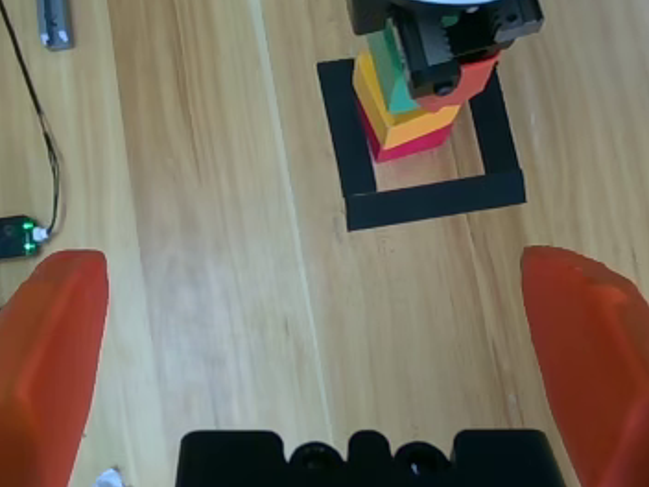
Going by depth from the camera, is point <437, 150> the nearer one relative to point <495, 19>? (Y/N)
N
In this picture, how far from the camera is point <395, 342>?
About 404mm from the camera.
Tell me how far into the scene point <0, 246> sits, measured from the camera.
It's roughly 397mm from the lens.
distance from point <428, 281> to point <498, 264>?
Roughly 40mm.
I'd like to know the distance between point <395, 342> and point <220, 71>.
The distance is about 188mm.
